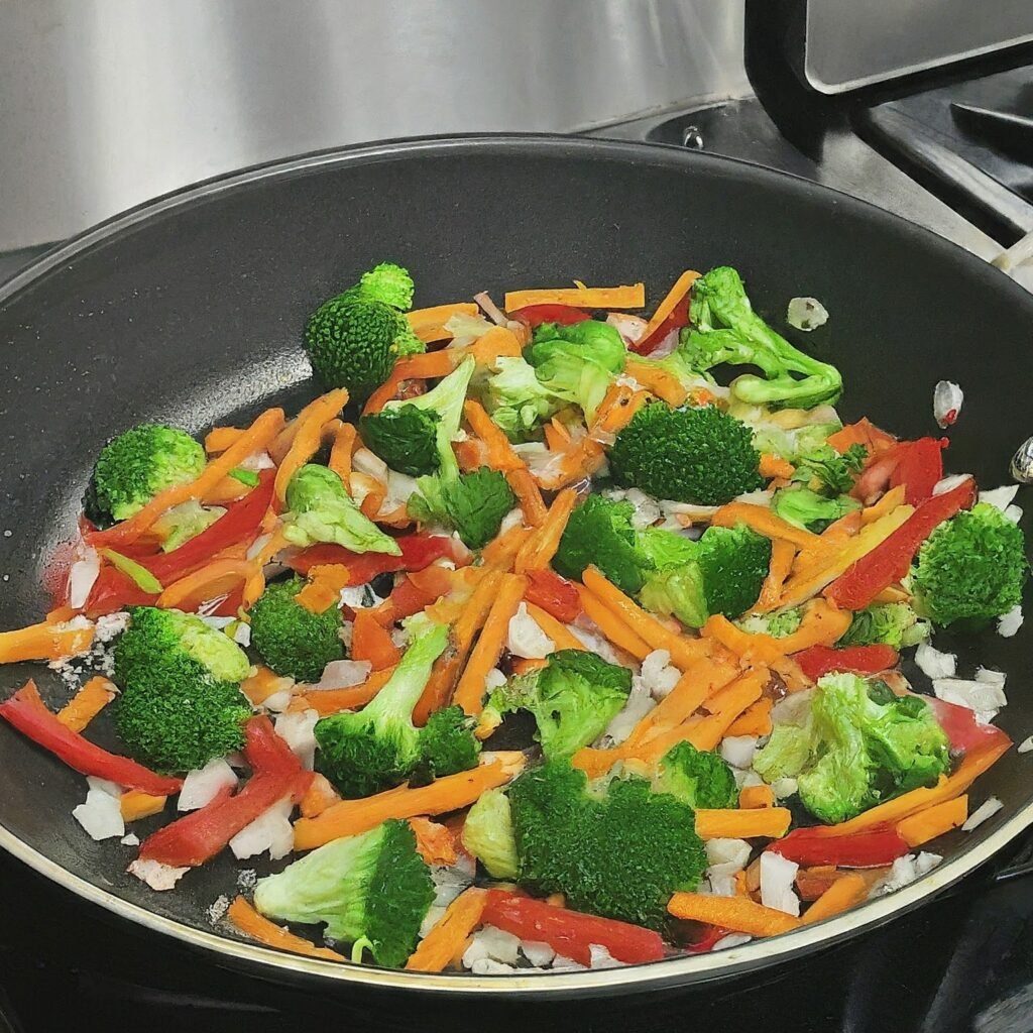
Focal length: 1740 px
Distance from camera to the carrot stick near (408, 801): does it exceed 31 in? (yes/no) No.
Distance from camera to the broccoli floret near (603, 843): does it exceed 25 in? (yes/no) No.
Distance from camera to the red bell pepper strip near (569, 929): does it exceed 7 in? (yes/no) Yes.
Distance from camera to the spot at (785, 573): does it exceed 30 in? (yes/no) No.
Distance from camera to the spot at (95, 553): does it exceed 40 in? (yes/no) No.
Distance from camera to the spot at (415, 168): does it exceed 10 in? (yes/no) Yes.
